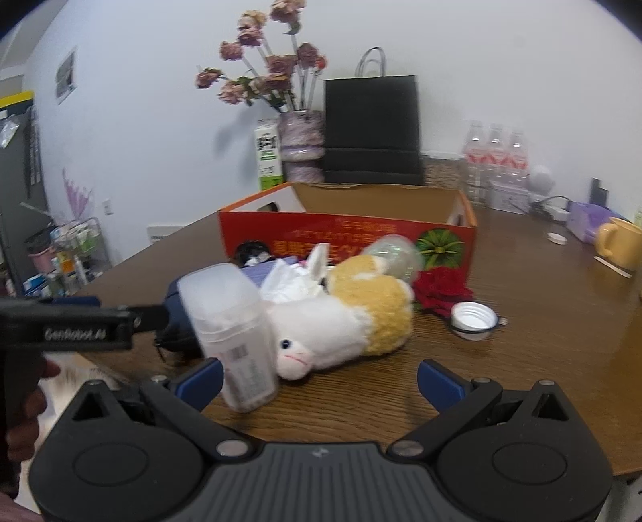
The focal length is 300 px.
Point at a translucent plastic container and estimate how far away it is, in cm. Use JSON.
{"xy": [228, 329], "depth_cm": 15.6}
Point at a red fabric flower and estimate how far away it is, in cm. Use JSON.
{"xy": [439, 290], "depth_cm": 27.1}
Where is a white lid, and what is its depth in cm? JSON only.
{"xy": [474, 319], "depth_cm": 24.2}
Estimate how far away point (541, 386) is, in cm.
7.4
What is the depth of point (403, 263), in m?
0.289
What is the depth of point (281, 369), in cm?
19.5
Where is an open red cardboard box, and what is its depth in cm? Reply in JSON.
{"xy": [344, 237], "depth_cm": 34.6}
